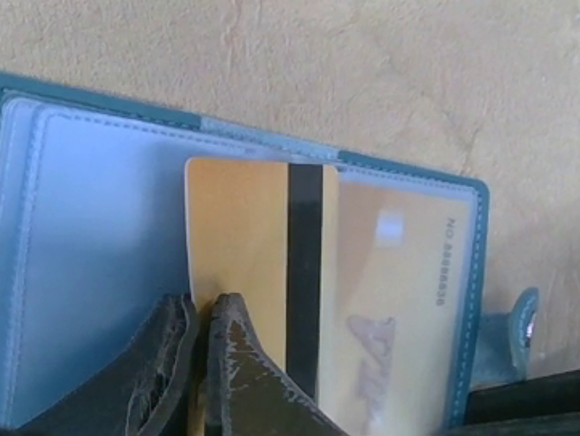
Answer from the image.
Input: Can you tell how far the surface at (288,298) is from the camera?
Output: 17.1 centimeters.
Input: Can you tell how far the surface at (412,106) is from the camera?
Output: 20.0 centimeters.
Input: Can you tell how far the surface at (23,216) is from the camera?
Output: 13.5 centimeters.
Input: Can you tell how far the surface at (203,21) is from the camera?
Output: 16.2 centimeters.
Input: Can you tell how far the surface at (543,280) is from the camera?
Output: 23.7 centimeters.
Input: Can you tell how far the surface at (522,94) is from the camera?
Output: 22.6 centimeters.
